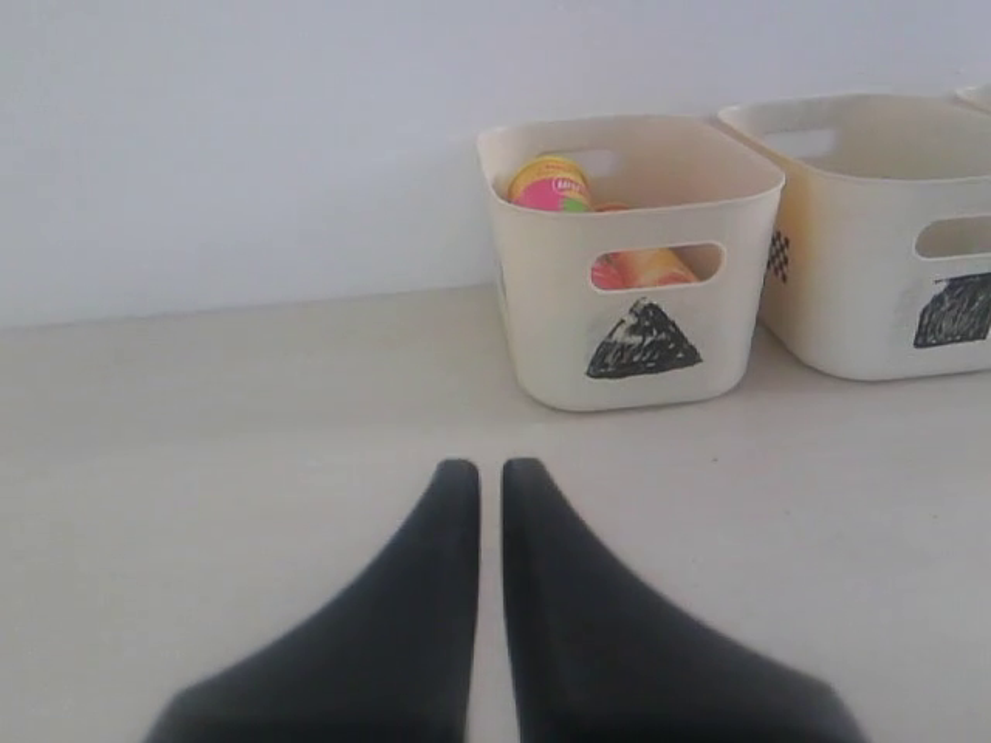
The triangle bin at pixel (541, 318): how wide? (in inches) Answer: roughly 6.3 inches
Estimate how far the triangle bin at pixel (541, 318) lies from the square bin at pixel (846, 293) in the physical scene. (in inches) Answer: roughly 7.6 inches
